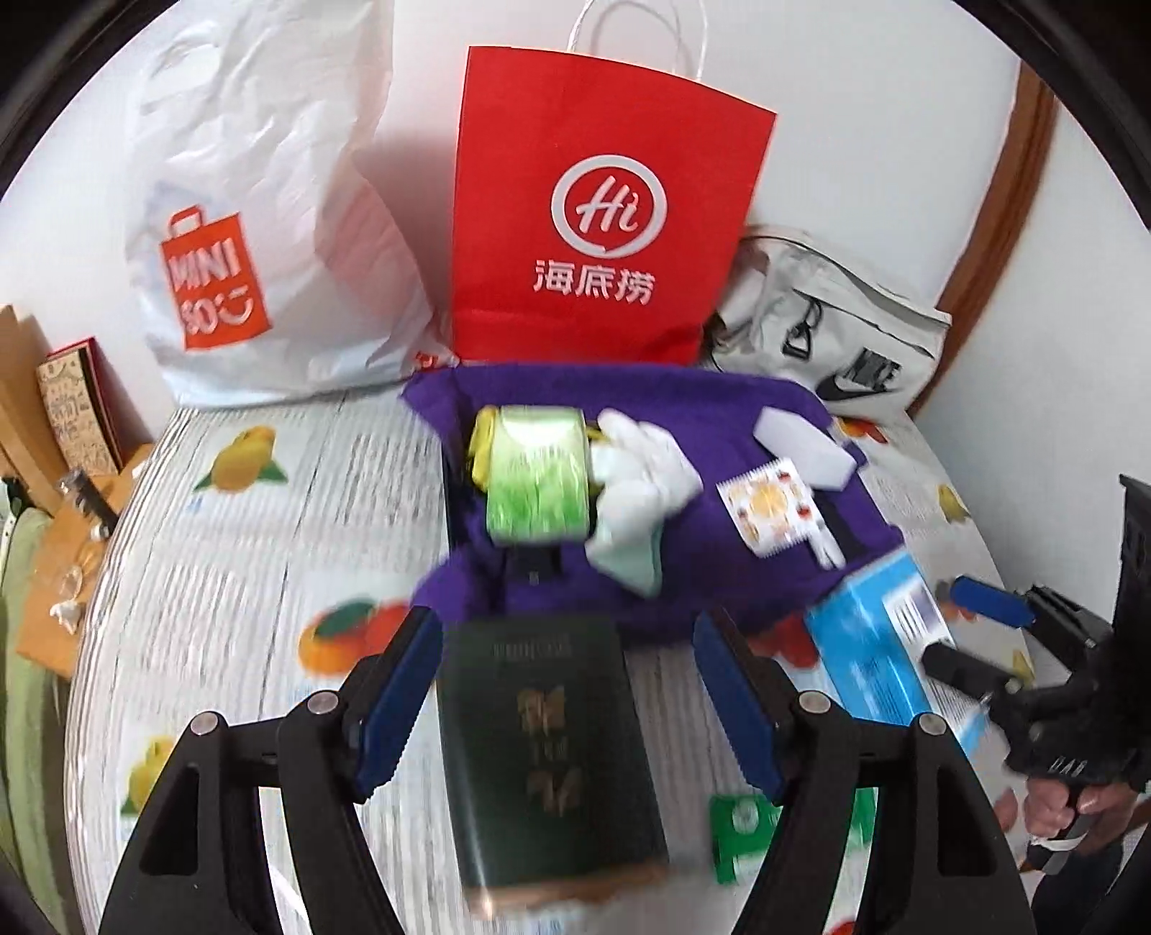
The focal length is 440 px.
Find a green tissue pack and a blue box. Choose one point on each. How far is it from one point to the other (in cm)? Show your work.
Green tissue pack: at (537, 475), depth: about 23.7 cm
Blue box: at (878, 648), depth: about 20.2 cm
Difference in the image plane: about 22.2 cm
Depth difference = 23.7 - 20.2 = 3.5 cm
Distance = sqrt(difference in the image plane^2 + depth difference^2) = sqrt(22.2^2 + 3.5^2) = 22.5 cm
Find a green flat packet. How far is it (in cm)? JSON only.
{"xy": [742, 828], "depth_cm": 17.7}
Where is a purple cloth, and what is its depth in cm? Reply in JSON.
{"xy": [708, 413], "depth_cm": 37.9}
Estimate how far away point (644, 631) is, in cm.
21.7
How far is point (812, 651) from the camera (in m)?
0.255
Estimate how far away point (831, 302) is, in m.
0.341
